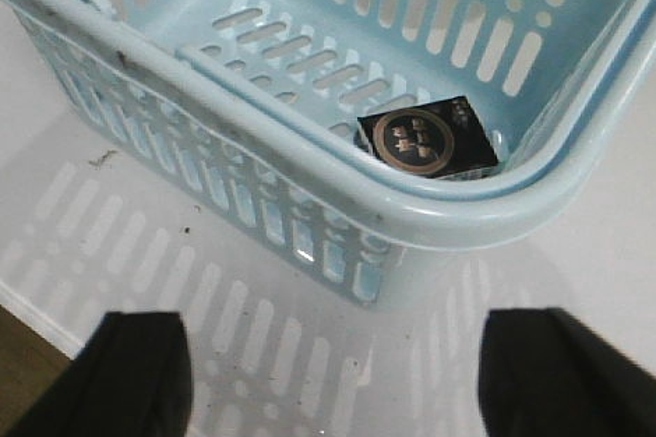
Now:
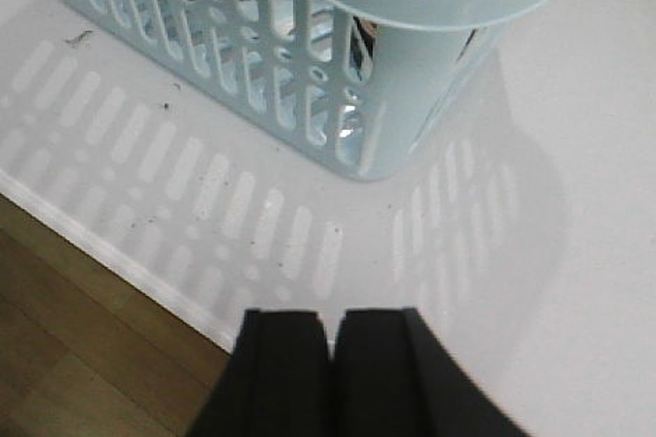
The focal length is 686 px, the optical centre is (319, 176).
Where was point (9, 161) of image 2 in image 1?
[33, 292]
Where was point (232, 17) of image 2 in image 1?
[251, 177]
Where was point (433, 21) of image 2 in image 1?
[447, 245]
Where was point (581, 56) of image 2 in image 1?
[598, 167]
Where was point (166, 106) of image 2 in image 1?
[187, 231]
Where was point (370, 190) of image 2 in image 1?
[387, 318]
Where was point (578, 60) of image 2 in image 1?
[595, 172]
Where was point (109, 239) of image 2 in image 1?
hidden
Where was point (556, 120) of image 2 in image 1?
[573, 239]
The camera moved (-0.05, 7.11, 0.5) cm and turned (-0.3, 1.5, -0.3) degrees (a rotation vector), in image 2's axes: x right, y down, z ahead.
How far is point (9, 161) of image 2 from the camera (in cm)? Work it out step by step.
Same point in image 1: (33, 292)
Lens distortion: small
Without the rotation = (33, 292) rotated by (0.3, -1.5, 0.3) degrees = (11, 288)
Parallax in y = 288 - 161 = 127 px
Pixels from centre = 288 - 176 = 112 px
Depth = (focal length * move down - pixels from centre * move ahead) / parallax = (686 * 7.11 - 112 * 0.5) / 127 = (4877.46 - 56) / 127 = 4821.46 / 127 = 38.0 cm
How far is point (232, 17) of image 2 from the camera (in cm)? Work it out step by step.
Same point in image 1: (251, 177)
Lens distortion: small
Without the rotation = (251, 177) rotated by (0.3, -1.5, 0.3) degrees = (233, 173)
Parallax in y = 173 - 17 = 156 px
Pixels from centre = 173 - 176 = -3 px
Depth = (focal length * move down - pixels from centre * move ahead) / parallax = (686 * 7.11 - (-3) * 0.5) / 156 = (4877.46 - (-1.5)) / 156 = 4878.96 / 156 = 31.3 cm
